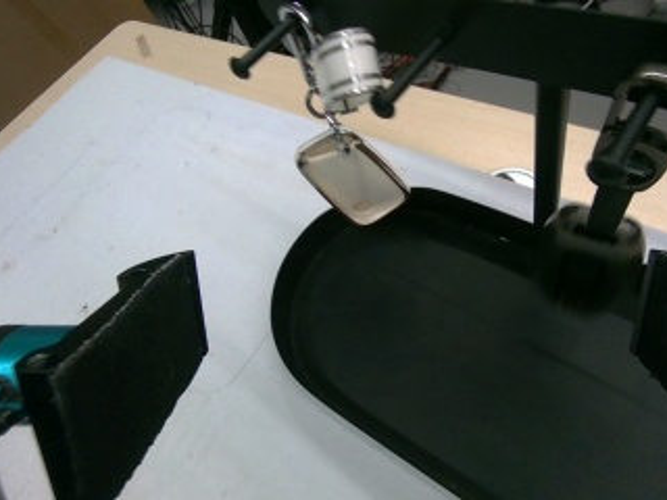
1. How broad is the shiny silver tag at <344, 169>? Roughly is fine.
4 centimeters
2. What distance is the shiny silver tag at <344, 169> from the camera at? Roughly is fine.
25 centimeters
